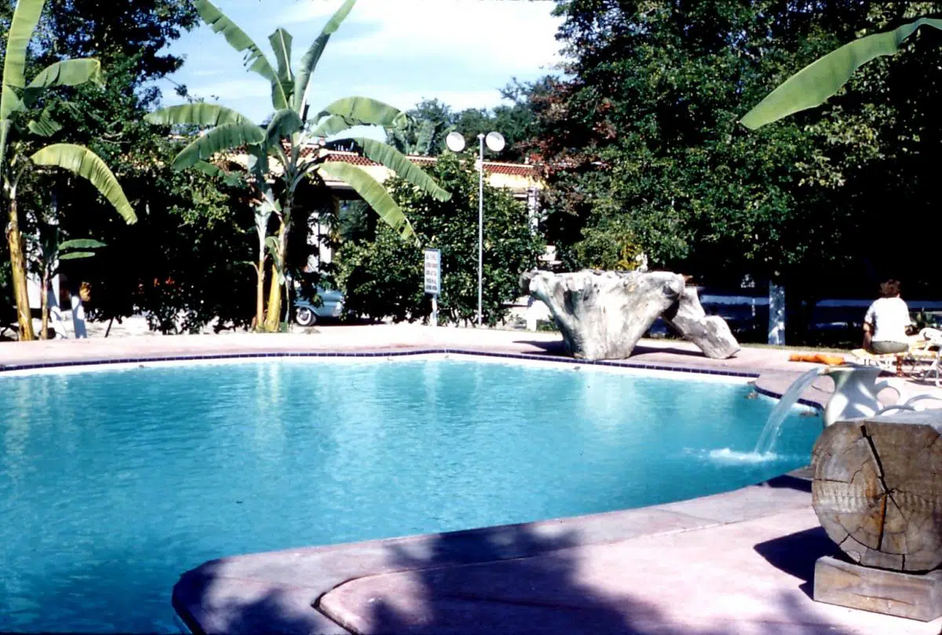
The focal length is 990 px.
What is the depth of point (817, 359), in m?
7.016
